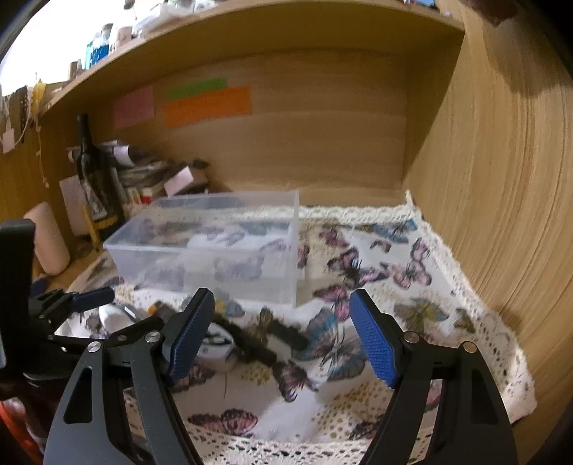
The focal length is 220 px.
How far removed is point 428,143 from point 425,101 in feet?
0.250

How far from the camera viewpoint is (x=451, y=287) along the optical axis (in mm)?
223

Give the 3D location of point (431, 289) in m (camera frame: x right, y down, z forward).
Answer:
(0.198, 0.068, 0.237)

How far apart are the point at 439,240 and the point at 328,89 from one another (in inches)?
13.06

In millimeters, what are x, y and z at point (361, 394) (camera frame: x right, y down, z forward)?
(64, 124, 134)

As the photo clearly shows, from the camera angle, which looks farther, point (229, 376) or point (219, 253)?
point (219, 253)

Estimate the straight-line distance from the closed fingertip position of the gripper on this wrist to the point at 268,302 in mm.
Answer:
122

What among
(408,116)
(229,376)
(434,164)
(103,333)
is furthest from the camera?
(408,116)

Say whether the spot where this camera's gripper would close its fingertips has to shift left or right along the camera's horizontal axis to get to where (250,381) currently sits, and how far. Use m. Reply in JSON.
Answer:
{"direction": "left", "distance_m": 0.028}

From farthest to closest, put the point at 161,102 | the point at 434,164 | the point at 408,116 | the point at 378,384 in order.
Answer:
1. the point at 161,102
2. the point at 408,116
3. the point at 434,164
4. the point at 378,384

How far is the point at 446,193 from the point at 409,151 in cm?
15.5

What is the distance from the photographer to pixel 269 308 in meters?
0.237

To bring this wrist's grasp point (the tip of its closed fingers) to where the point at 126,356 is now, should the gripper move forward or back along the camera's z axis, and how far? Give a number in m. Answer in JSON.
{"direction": "back", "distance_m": 0.070}

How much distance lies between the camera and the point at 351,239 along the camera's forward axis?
0.345 metres

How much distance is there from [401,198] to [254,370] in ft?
1.414

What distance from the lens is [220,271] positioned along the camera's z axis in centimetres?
22.6

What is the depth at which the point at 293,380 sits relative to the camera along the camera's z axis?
162mm

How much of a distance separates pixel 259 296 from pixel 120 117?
0.571 m

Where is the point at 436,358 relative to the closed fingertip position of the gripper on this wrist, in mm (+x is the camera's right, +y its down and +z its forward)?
(57, 9, -71)

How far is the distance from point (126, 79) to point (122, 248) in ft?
1.152

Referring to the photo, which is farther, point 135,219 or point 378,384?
point 135,219

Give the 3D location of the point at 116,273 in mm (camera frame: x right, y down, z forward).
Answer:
(-272, 59, 288)

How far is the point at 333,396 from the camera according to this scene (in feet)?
0.456

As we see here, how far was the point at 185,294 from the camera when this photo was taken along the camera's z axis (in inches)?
10.04

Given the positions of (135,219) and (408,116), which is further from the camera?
(408,116)

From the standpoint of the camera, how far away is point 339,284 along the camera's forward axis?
0.263m

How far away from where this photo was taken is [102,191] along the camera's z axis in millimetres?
322
